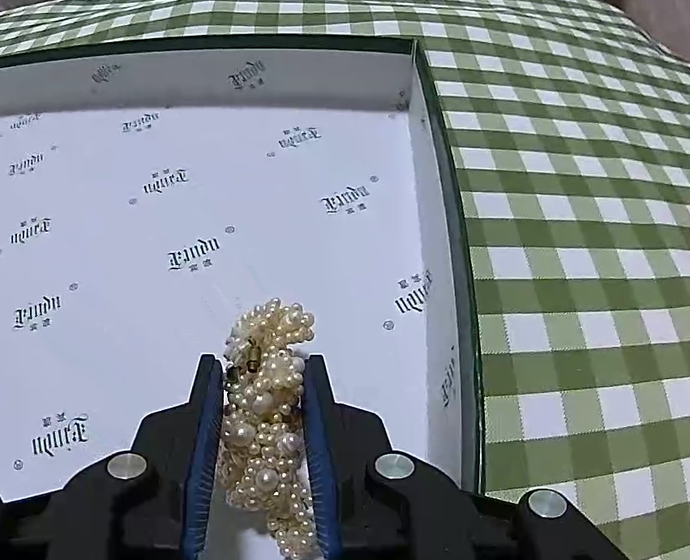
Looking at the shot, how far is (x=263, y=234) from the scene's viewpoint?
0.574 feet

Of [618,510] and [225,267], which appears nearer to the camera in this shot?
[618,510]

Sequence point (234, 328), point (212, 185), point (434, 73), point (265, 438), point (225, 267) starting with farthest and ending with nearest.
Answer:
point (434, 73) → point (212, 185) → point (225, 267) → point (234, 328) → point (265, 438)

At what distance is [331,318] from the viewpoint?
15.5cm

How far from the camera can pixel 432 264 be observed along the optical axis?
0.158m

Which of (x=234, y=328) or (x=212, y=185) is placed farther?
(x=212, y=185)

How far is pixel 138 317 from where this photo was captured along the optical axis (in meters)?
0.151

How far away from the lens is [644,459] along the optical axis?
5.12 inches

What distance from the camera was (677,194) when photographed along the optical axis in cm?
20.7

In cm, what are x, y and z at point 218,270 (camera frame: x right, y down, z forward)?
(-4.2, -0.3, 16.4)

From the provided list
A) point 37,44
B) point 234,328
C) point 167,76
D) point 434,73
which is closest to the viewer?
point 234,328

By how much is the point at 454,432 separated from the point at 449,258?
0.161ft

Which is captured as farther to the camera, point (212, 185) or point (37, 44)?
point (37, 44)

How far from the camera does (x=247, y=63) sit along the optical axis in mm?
211

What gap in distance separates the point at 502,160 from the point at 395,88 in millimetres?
58

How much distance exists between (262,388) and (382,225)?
8.5 cm

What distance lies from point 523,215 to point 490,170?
27 mm

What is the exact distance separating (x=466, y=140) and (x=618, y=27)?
30.6 centimetres

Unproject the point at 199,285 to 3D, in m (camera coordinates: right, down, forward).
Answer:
(-0.048, 0.002, 0.160)

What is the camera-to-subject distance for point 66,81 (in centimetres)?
21.3

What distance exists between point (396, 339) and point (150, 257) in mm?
89

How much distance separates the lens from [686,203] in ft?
0.668

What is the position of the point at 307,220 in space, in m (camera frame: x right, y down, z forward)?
(-0.013, -0.022, 0.180)
